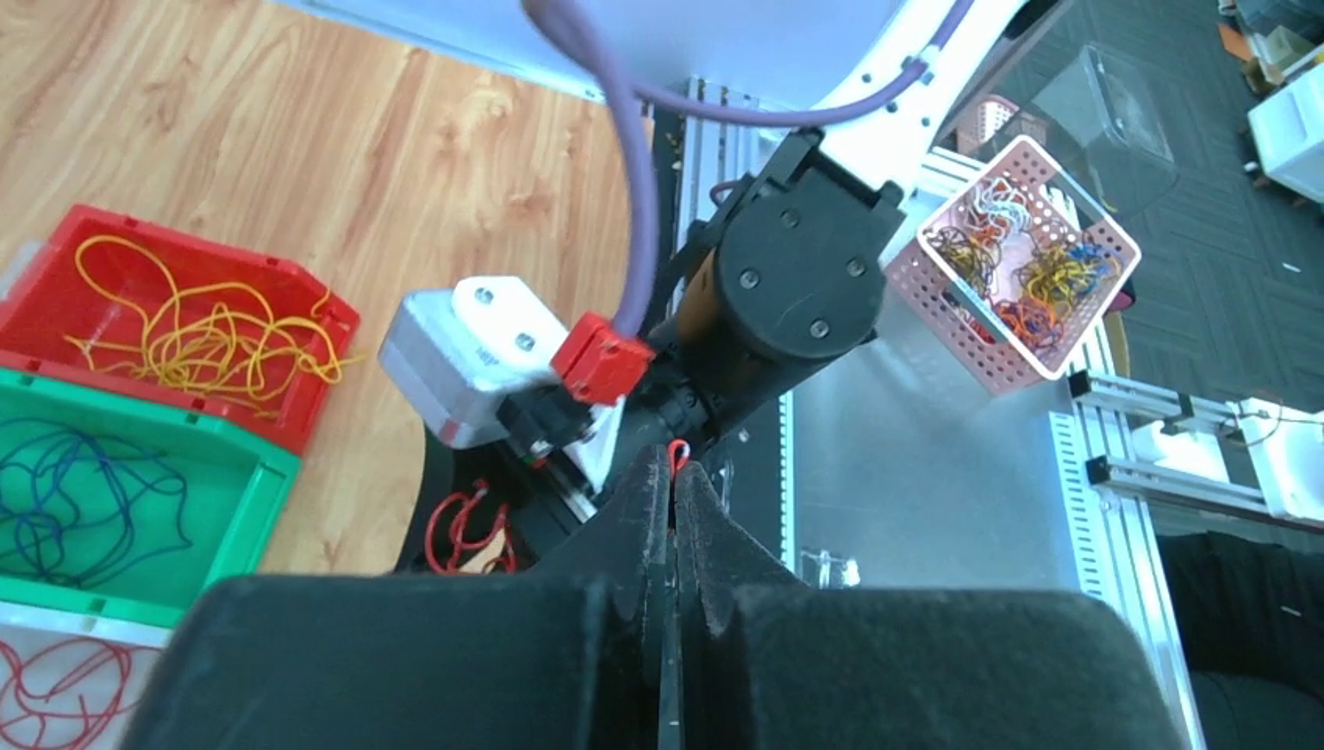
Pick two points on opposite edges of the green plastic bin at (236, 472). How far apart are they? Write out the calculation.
Physical size ≈ 12.2 cm
Edges: (104, 614), (153, 403)
Apparent size = √((153 − 104)² + (614 − 403)²) = 217 px
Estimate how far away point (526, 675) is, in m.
0.03
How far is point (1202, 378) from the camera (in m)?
2.29
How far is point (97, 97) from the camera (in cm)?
55.3
